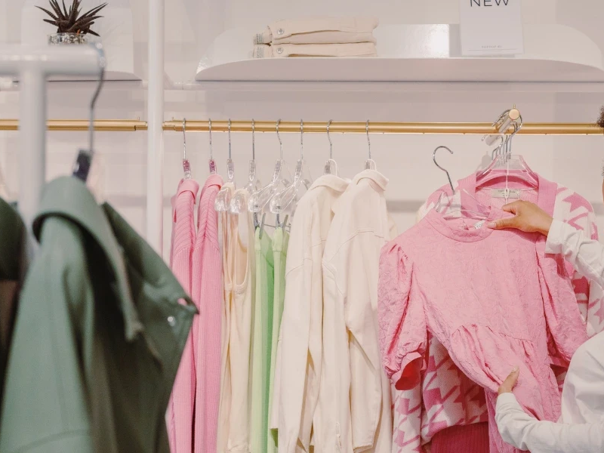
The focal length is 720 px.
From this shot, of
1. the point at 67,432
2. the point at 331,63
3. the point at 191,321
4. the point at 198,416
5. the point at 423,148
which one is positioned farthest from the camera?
the point at 423,148

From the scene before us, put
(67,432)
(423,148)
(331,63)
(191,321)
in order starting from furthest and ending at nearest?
(423,148) > (331,63) > (191,321) > (67,432)

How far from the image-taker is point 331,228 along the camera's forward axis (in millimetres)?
1910

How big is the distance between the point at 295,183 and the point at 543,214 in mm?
694

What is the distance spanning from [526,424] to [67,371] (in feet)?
3.62

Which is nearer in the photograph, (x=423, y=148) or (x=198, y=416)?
(x=198, y=416)

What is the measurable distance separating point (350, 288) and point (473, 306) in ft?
1.12

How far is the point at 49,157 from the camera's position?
2.77 m

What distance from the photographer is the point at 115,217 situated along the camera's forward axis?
30.8 inches

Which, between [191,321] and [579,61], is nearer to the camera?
[191,321]

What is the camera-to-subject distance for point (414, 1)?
2.68 meters

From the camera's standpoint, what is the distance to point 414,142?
2.66 metres

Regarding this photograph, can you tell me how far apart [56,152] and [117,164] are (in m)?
0.25

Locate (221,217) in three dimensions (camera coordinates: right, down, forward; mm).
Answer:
(-216, -23, 1942)

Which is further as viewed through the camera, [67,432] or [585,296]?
[585,296]

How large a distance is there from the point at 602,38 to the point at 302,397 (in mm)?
1801

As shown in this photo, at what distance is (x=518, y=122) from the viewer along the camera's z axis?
188cm

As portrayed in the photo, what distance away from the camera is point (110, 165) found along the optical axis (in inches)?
108

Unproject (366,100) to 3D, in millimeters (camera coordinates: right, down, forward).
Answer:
(239, -468, 2654)

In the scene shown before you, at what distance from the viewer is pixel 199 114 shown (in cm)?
268

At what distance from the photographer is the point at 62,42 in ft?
7.51

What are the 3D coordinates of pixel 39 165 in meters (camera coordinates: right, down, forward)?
(-0.31, -0.07, 0.85)

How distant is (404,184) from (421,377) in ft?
3.30
